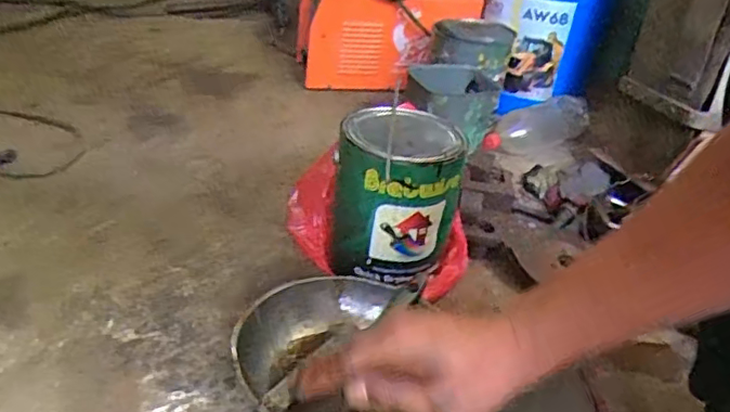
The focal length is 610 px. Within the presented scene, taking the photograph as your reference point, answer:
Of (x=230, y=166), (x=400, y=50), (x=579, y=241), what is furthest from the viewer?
(x=400, y=50)

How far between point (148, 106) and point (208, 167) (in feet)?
1.28

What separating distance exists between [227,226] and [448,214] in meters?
0.34

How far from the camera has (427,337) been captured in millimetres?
380

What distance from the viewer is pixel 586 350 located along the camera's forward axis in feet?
1.24

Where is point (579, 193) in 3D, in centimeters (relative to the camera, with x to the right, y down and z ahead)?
(38.2, -2.2, 108.4)

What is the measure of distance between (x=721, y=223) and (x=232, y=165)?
3.130 ft

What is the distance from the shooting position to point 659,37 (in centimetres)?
99.8

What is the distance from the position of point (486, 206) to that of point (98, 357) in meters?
0.57

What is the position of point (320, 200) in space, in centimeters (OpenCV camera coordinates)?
(-6.6, -0.9, 89.5)

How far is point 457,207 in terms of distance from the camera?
0.89 m

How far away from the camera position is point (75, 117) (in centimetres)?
135.0

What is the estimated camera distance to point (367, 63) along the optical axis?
58.83 inches

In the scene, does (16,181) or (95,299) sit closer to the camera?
(95,299)

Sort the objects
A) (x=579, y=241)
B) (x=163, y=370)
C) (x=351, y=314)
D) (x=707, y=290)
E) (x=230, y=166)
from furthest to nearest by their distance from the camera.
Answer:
(x=230, y=166) → (x=579, y=241) → (x=351, y=314) → (x=163, y=370) → (x=707, y=290)

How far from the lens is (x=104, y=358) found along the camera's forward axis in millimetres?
697

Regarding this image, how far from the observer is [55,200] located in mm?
980

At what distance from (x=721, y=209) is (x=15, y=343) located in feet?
2.40

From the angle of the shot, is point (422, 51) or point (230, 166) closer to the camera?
point (230, 166)

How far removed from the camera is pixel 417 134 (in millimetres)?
808

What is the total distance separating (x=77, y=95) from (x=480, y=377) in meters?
1.30

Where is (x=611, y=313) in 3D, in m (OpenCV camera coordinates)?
(0.152, 0.067, 0.376)

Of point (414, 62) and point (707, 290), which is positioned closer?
point (707, 290)
